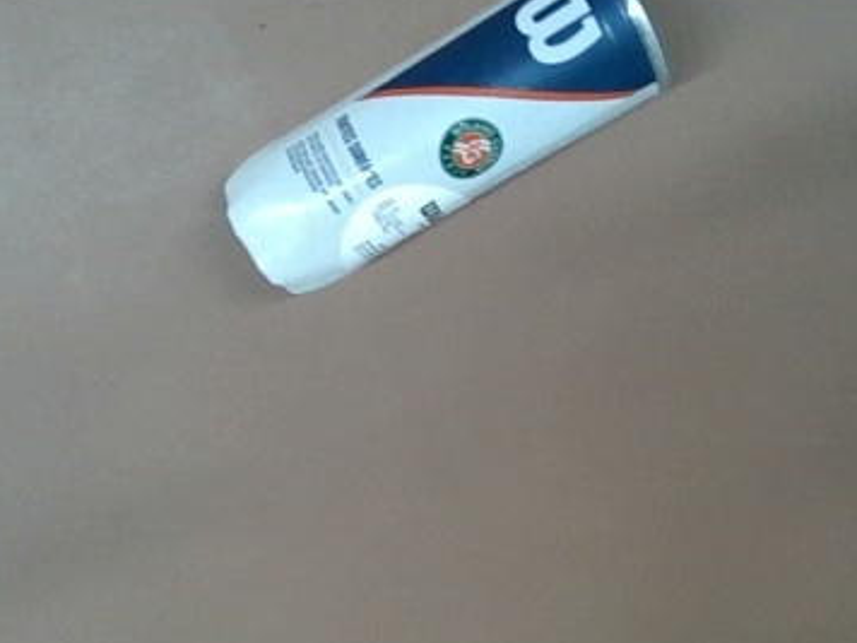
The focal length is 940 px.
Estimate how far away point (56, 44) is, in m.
0.489
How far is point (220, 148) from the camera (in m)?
0.502
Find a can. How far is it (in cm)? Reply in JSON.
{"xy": [564, 56], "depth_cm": 40.9}
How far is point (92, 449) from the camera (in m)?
0.568
